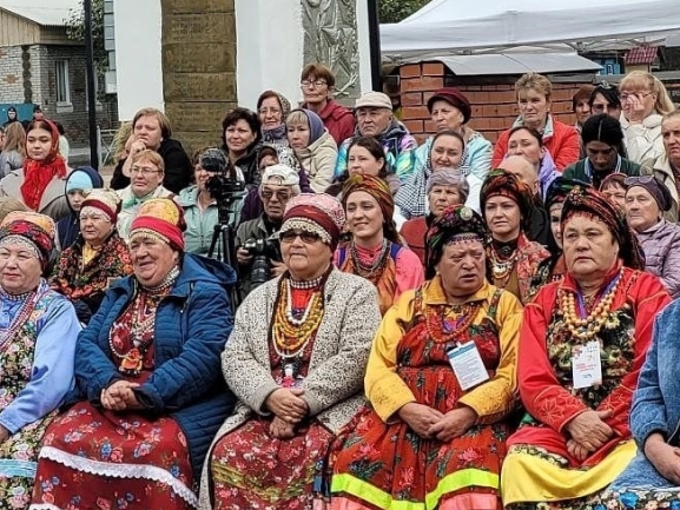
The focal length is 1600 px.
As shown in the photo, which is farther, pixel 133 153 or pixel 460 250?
pixel 133 153

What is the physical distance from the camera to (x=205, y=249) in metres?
8.97

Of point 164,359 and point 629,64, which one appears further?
point 629,64

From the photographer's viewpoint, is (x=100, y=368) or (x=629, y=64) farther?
(x=629, y=64)

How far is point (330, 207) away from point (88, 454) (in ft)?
4.78

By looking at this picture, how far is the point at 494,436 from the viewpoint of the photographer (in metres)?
6.16

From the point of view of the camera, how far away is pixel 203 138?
1335 centimetres

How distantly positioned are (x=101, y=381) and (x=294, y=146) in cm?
314

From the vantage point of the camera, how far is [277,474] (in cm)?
640

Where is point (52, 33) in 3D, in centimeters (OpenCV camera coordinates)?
(-848, -654, 4708)

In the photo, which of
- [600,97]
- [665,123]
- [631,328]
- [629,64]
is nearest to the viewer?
[631,328]

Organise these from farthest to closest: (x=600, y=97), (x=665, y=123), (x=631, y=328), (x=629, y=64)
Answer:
(x=629, y=64) > (x=600, y=97) > (x=665, y=123) > (x=631, y=328)

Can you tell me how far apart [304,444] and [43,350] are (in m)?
1.29

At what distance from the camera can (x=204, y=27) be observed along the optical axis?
13.3 metres

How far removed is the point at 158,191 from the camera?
30.0 ft

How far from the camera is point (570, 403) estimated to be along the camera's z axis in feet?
19.6

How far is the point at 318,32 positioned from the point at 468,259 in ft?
25.3

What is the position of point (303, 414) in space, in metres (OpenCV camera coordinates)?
(-0.15, 0.64, 6.48)

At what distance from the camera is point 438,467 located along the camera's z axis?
20.0ft

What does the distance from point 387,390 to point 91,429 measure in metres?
1.29

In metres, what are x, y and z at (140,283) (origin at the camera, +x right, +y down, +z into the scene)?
(-0.87, 0.12, 7.00)

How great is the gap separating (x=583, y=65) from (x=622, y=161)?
5108 millimetres

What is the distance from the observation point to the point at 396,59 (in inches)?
690
